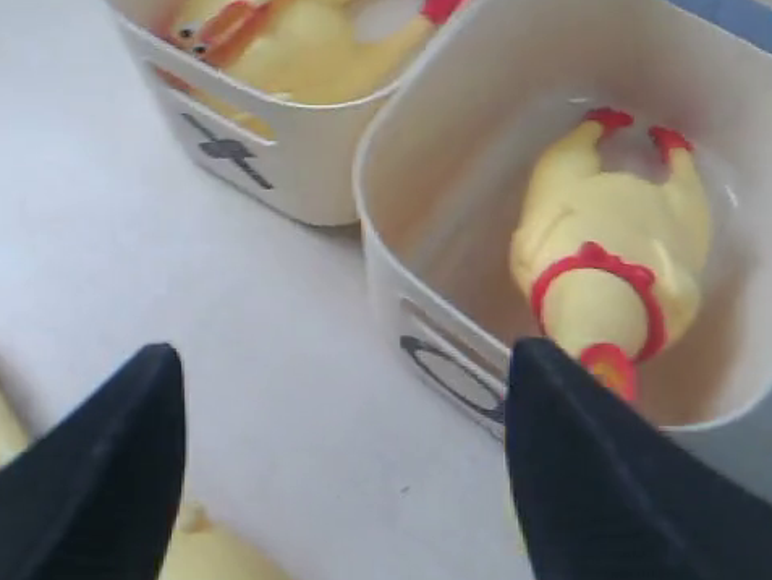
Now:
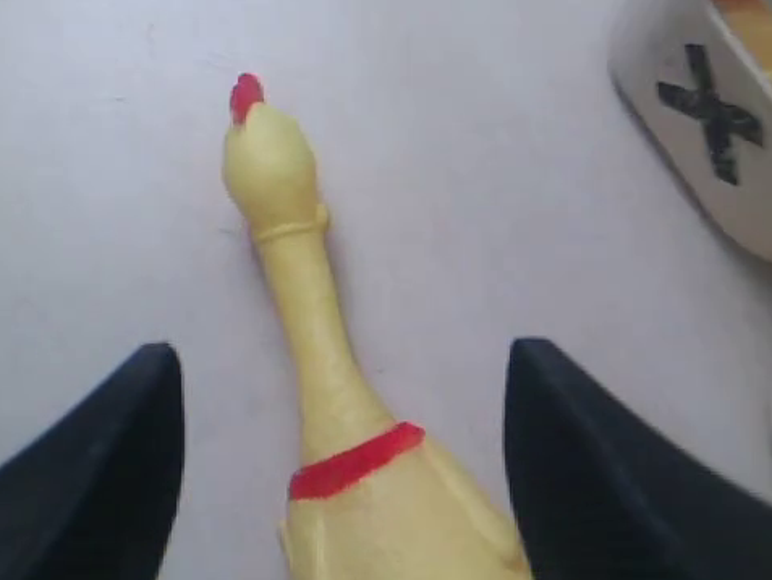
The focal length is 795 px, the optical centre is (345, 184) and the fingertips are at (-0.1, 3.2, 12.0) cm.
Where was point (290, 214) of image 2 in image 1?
out of view
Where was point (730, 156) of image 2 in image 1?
[254, 171]
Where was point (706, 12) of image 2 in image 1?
[170, 92]
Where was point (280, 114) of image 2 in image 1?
out of view
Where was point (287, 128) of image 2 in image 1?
out of view
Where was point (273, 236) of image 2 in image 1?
out of view
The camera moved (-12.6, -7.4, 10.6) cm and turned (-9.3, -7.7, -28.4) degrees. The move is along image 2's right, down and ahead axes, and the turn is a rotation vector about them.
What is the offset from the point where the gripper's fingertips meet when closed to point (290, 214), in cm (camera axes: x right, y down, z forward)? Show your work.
In image 1: out of view, so can't triangulate
Depth ≈ 31.0 cm
Right of the camera = (x − centre x) × depth / focal length = (290 − 345) × 31.0 / 795 = -2.1 cm
Down from the camera = (y − centre y) × depth / focal length = (214 − 184) × 31.0 / 795 = 1.2 cm
Offset = (right, down, depth) − fingertips = (-2.1, 1.2, 31.0) − (-0.1, 3.2, 12.0) = (-2.0, -2.0, 19.0) cm
If I closed now, would that point be between the fingertips? no
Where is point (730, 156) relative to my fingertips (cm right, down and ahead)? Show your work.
In image 1: (254, 171)
Lens distortion: small
With the camera's turn undone = (254, 171) rotated by (9.3, 7.7, 28.4) degrees = (406, 30)
Disparity in x = 406 − 730 = -324 px
Pixels from centre = 406 − 345 = 61 px
Depth = (focal length × move right − pixels from centre × move ahead) / disparity = (795 × (-12.6) − 61 × 10.6) / (-324) = (-10017 − 646.6) / (-324) = -10663.6 / (-324) = 32.9 cm
Right of the camera = (x − centre x) × depth / focal length = (730 − 345) × 32.9 / 795 = 15.9 cm
Down from the camera = (y − centre y) × depth / focal length = (156 − 184) × 32.9 / 795 = -1.2 cm
Offset = (right, down, depth) − fingertips = (15.9, -1.2, 32.9) − (-0.1, 3.2, 12.0) = (16.0, -4.4, 20.9) cm
If I closed now, would that point be between the fingertips? no
